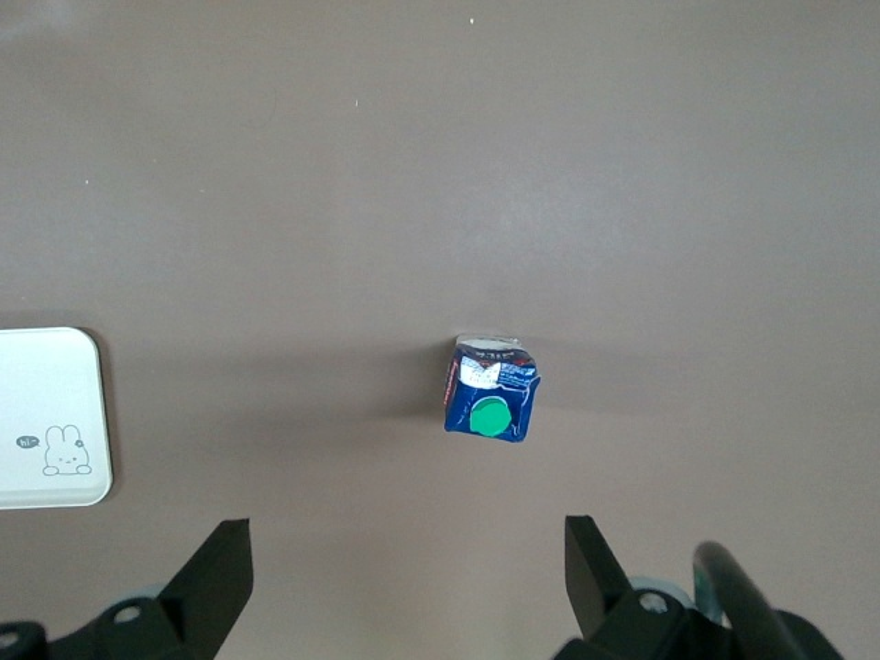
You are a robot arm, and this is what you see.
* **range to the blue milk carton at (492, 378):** 43.1 cm.
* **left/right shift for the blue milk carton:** Right: 5.3 cm.
